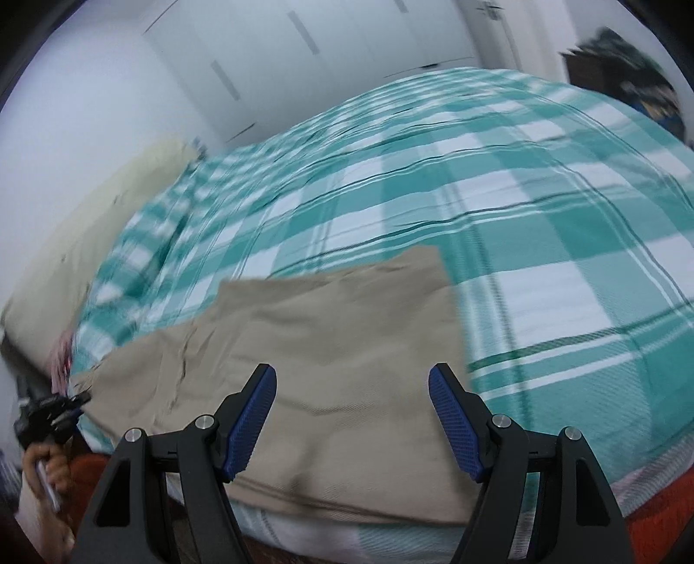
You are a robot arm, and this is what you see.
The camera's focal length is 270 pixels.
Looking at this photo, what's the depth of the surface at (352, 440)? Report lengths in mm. 132
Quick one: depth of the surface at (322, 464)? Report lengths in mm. 128
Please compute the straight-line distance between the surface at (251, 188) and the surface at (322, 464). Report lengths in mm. 814
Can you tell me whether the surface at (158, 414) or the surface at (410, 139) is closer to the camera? surface at (158, 414)
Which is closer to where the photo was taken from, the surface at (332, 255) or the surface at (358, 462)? surface at (358, 462)
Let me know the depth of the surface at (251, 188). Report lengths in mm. 746
